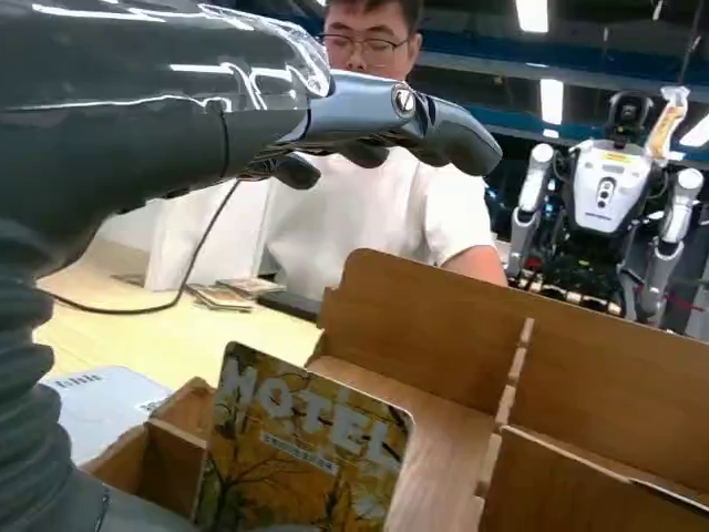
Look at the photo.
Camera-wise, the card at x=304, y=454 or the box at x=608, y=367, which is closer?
the card
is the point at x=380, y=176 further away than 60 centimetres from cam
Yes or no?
yes
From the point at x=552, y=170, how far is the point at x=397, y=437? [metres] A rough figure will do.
approximately 2.18 metres
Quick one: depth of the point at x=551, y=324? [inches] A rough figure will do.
approximately 9 inches
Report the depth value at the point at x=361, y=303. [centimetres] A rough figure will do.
approximately 25 centimetres
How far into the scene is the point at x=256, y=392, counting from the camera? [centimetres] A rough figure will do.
approximately 13 centimetres
